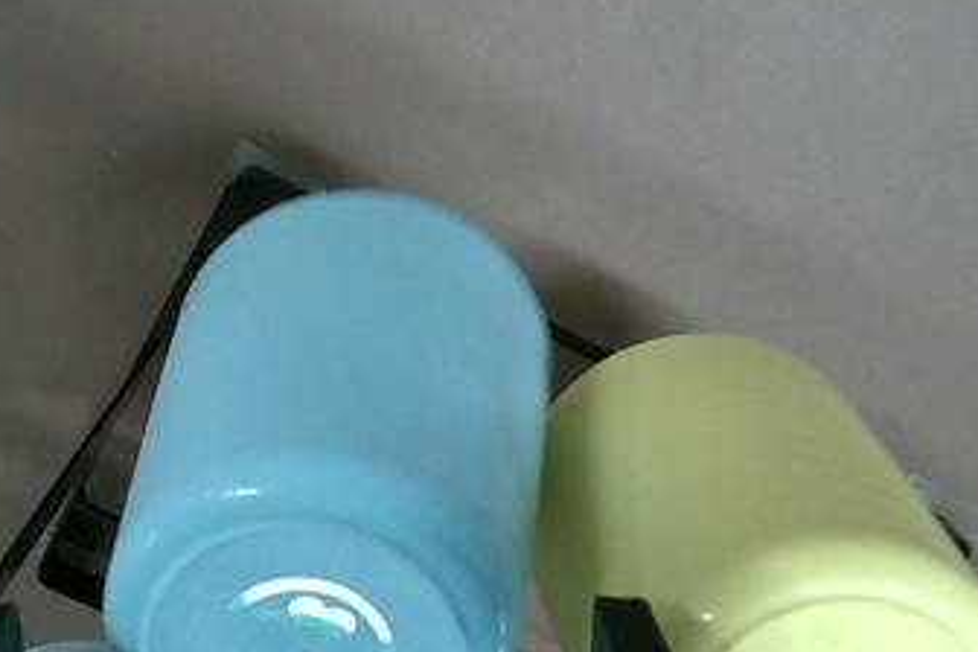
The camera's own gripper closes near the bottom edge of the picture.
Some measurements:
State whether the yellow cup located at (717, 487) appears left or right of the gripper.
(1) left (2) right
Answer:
(2) right
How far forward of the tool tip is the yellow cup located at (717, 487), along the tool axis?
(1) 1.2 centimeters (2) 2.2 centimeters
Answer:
(2) 2.2 centimeters
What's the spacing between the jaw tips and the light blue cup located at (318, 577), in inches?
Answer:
0.6 inches
